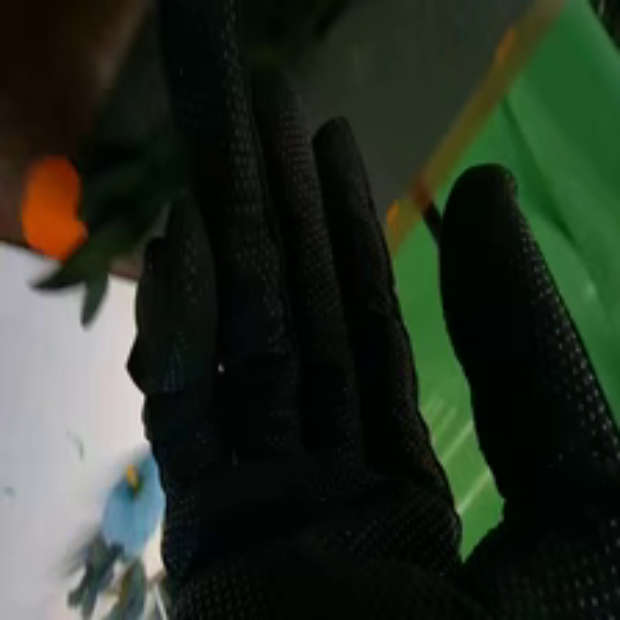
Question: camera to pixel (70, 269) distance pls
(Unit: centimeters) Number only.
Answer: 11.4

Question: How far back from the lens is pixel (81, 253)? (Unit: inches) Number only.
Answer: 4.5

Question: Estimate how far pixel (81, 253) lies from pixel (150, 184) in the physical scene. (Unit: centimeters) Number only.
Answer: 2.8

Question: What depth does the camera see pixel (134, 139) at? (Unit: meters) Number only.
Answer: 0.106

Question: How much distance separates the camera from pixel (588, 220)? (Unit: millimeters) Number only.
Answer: 1081

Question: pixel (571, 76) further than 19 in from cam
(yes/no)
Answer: Yes

